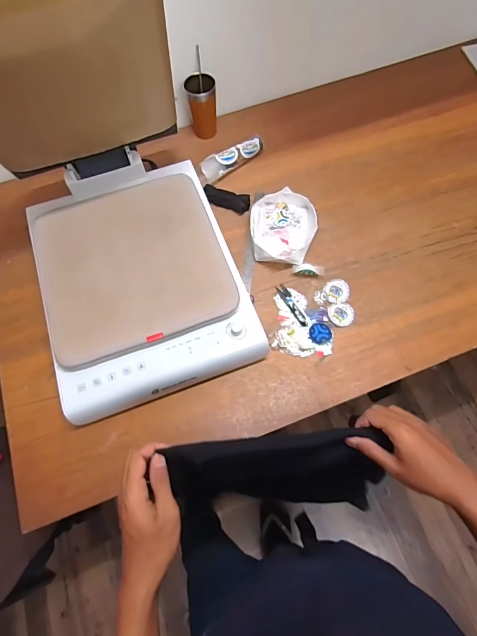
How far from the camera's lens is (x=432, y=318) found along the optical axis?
843 millimetres

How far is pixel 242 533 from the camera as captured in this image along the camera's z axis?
1.38 metres

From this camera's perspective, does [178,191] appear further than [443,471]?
Yes

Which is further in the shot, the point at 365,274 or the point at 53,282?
the point at 365,274

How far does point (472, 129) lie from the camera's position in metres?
1.02

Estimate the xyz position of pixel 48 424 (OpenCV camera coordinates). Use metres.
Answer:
(-0.390, 0.218, 0.751)

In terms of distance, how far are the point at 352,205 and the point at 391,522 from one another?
117.5 centimetres

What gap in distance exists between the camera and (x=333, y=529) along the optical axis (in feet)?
4.46

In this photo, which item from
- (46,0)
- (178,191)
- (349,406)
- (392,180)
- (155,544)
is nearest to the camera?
(155,544)

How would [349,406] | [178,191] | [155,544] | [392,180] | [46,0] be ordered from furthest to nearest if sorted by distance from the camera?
[349,406] > [392,180] > [178,191] > [46,0] > [155,544]

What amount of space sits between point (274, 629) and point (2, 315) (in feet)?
2.73

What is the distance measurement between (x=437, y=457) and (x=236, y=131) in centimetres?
103.2

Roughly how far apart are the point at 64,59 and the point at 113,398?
0.60m

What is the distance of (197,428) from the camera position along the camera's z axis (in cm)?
78.1

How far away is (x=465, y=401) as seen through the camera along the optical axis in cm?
149.5

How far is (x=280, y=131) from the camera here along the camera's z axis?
110.6 centimetres

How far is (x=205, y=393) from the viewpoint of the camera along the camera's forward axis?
79.4 cm

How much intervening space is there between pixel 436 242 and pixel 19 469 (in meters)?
1.05

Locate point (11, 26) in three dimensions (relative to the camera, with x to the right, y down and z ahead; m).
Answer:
(-0.327, -0.419, 0.526)

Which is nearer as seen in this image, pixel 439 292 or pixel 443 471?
pixel 443 471

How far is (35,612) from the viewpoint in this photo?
1279 mm

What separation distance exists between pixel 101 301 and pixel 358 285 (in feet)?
1.90

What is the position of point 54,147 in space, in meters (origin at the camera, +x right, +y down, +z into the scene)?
(-0.415, -0.384, 0.823)
